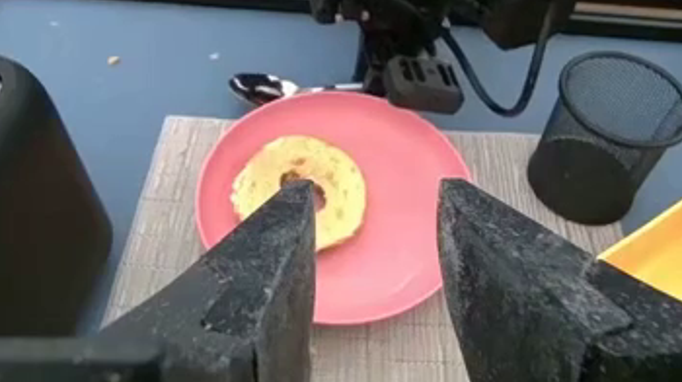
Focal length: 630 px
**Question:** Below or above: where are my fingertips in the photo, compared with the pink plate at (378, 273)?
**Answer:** above

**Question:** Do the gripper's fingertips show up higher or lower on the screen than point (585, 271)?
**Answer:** higher

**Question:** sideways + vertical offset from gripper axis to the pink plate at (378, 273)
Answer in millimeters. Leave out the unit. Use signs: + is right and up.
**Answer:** [22, -206]

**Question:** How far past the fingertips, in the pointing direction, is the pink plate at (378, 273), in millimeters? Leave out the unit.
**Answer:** 273

